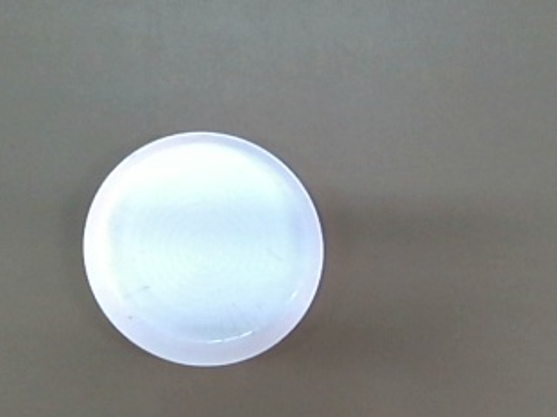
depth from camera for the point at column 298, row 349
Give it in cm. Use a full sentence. From the viewpoint of this photo, the point at column 298, row 349 is 56.5 centimeters away.
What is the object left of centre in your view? It is a round white object that looks like a plate or shallow dish.
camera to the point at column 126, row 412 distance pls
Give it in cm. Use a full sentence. Seen from the camera, the point at column 126, row 412 lies at a depth of 57.1 centimeters.
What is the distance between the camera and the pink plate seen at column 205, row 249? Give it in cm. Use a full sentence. Measured from the camera, the pink plate seen at column 205, row 249 is 54.9 centimeters away.
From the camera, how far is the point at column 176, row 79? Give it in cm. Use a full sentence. From the lens, the point at column 176, row 79 is about 53.4 centimeters away.
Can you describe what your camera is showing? A round, shiny white object resembling a plate or shallow dish sits on a plain grey-brown surface.
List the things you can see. a white plate-like disc, a grey-brown surface
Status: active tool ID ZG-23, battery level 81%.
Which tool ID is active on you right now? ZG-23
